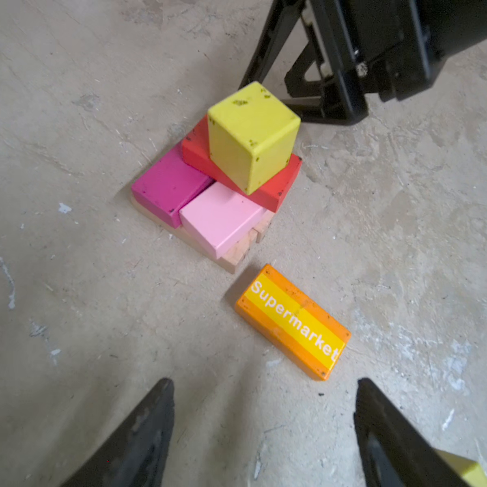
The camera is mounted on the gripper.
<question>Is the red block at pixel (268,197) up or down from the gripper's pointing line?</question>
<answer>up</answer>
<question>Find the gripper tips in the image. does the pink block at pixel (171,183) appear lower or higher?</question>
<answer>higher</answer>
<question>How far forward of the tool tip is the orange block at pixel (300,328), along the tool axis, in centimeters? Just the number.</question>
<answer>4.7</answer>
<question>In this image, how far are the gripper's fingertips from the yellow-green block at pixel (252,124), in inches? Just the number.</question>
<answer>3.9</answer>
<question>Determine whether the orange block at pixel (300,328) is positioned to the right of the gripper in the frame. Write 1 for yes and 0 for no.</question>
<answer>1</answer>
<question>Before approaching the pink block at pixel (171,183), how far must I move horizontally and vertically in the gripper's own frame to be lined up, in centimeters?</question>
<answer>left: 5.0 / up: 4.7</answer>
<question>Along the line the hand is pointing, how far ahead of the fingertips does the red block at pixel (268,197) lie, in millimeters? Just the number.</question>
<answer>74</answer>
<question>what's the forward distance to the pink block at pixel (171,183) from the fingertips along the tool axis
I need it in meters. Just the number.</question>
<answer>0.085</answer>
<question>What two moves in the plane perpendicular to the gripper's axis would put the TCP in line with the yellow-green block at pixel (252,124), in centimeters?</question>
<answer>left: 0.4 / up: 7.7</answer>
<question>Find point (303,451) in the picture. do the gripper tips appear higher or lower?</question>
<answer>higher</answer>
